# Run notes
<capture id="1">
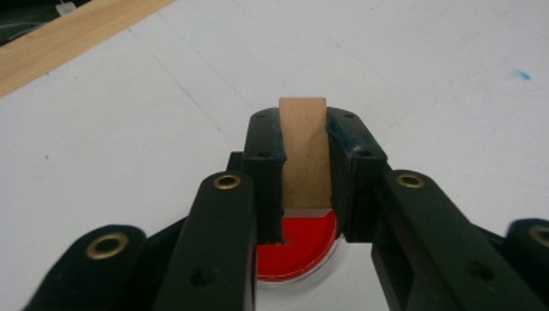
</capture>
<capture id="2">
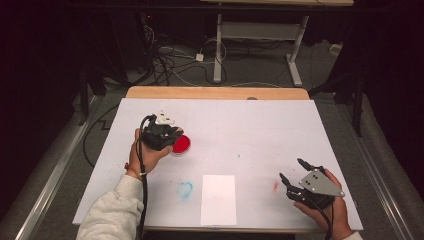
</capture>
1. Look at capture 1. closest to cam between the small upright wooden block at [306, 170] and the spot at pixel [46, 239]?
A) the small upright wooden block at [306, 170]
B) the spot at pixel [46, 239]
A
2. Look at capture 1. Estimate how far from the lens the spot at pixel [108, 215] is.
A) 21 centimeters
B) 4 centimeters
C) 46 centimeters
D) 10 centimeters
A
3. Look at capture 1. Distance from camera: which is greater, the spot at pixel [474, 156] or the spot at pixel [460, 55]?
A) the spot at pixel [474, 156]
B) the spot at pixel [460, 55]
B
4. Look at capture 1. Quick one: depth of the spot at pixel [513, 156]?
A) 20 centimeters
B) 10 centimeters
A
